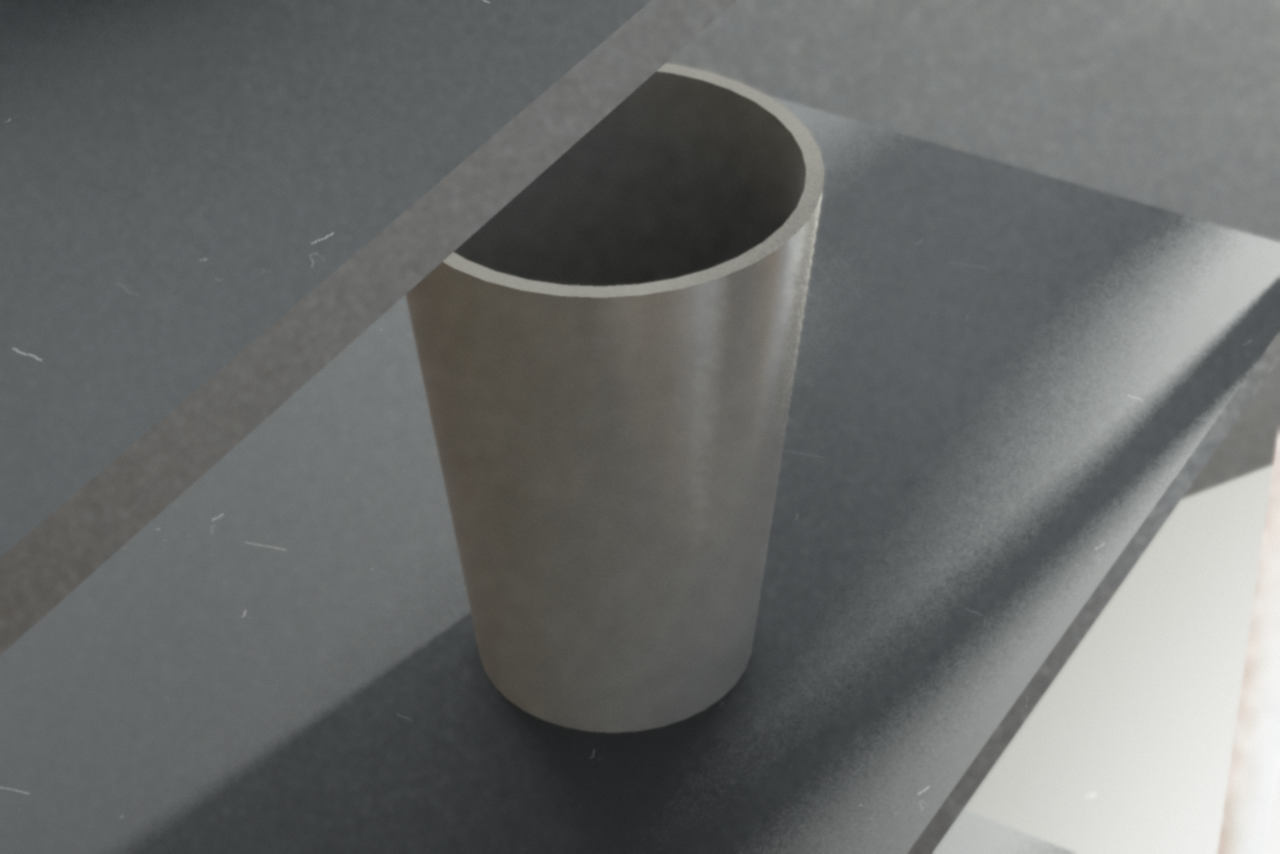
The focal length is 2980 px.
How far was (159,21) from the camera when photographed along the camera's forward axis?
32.5 cm

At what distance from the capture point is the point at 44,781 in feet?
1.720

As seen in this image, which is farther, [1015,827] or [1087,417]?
[1015,827]

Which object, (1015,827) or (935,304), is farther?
(1015,827)

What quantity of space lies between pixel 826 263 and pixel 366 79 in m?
0.341

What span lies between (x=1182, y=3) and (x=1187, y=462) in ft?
2.068

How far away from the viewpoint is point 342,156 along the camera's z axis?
30.3 cm

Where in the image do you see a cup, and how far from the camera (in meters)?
(625, 400), 0.477 meters

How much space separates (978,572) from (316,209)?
0.291 m

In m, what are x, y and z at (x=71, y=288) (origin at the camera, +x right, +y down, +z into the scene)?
(-0.054, -0.013, 0.285)

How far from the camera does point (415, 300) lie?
487 mm

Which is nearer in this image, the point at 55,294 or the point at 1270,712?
the point at 55,294

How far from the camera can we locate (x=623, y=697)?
52.6cm

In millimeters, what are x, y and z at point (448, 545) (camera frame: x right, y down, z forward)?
(-37, 23, 574)

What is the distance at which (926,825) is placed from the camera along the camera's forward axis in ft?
1.682

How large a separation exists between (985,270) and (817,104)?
0.485 meters

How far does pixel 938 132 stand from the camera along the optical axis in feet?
3.811

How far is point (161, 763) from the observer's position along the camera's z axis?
527 millimetres
